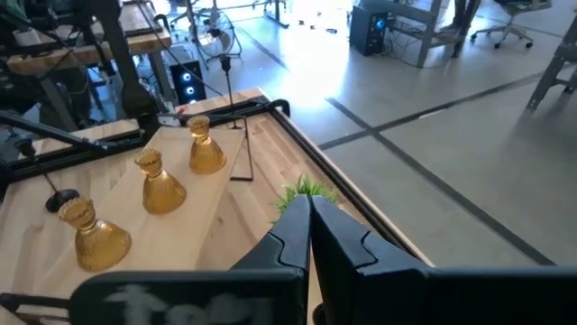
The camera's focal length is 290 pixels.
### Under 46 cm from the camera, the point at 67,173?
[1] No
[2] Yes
[1] No

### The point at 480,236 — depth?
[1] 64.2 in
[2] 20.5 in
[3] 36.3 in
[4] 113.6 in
[1] 64.2 in

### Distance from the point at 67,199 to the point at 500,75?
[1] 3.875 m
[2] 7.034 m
[1] 3.875 m

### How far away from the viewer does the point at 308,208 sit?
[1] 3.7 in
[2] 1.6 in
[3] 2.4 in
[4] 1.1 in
[1] 3.7 in

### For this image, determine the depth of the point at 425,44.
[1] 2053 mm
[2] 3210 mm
[2] 3210 mm

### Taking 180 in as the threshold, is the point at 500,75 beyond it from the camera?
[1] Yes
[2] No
[2] No

